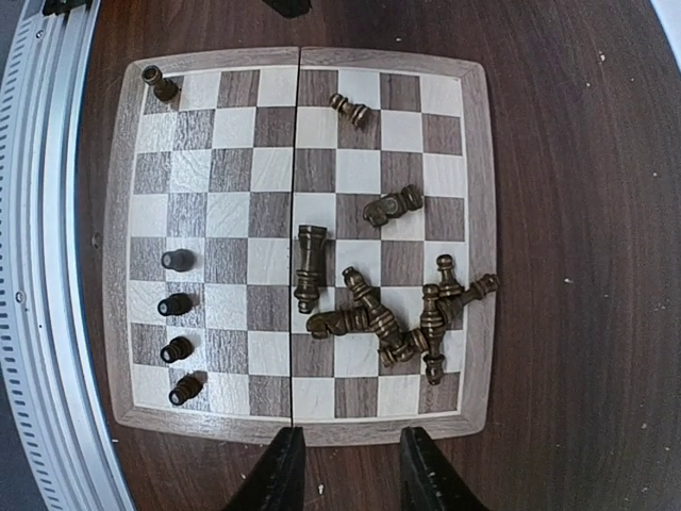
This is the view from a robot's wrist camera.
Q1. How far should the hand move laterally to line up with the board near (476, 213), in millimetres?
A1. It comes to 89 millimetres to the right.

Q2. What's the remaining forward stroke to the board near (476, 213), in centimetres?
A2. 17.0 centimetres along the approach axis.

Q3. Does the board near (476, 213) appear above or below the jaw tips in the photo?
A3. The board near (476, 213) appears above the jaw tips in the photo.

